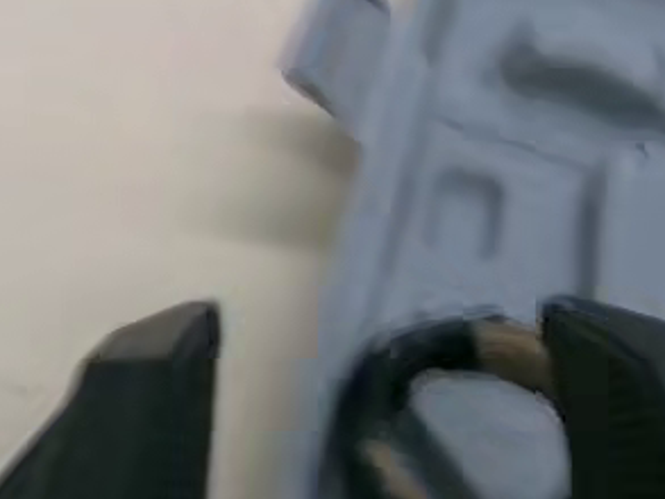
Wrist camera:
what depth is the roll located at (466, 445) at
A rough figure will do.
128 millimeters.

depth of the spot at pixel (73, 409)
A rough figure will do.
71 millimeters.

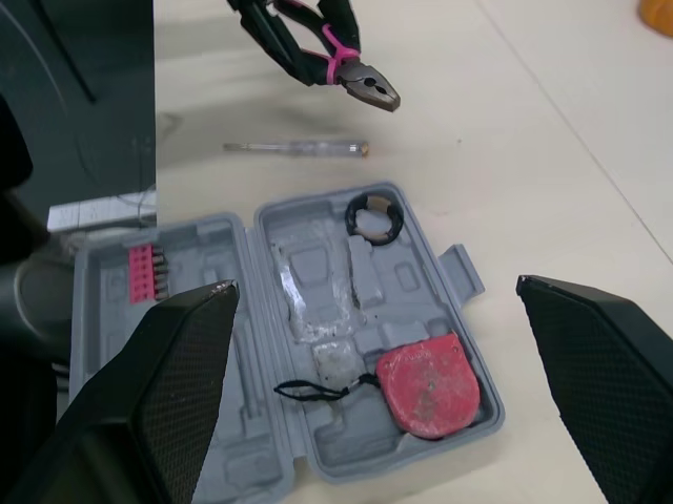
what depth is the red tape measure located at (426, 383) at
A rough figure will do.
260 millimeters.

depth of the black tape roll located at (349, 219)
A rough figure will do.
325 millimeters.

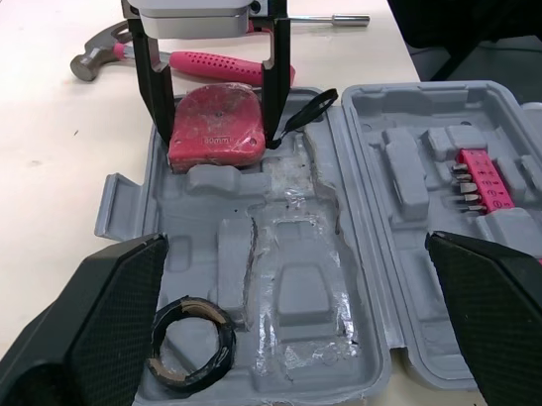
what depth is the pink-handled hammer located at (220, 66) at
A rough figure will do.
317 millimeters.

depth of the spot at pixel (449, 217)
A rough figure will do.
221 millimeters.

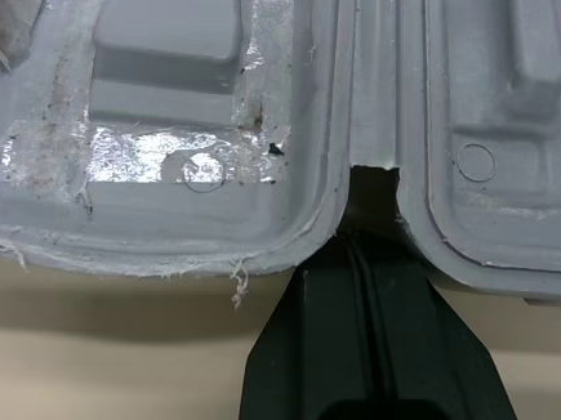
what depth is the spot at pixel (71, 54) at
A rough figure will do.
101 millimeters.

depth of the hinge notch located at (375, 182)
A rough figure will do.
83 millimeters.

